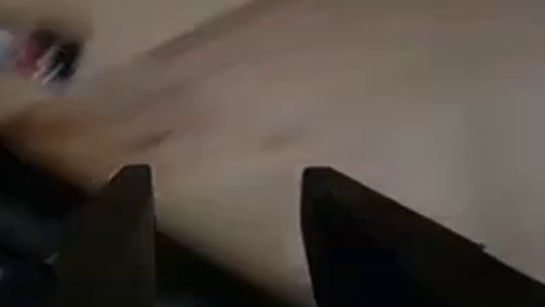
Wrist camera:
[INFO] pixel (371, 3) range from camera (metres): 0.122
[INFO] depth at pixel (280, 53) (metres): 0.138
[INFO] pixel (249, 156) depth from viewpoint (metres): 0.179
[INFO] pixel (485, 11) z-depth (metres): 0.121
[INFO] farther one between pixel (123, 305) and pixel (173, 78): pixel (173, 78)
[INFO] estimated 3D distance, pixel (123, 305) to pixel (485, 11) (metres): 0.081
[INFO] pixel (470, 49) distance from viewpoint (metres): 0.131
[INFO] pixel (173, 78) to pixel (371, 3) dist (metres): 0.050
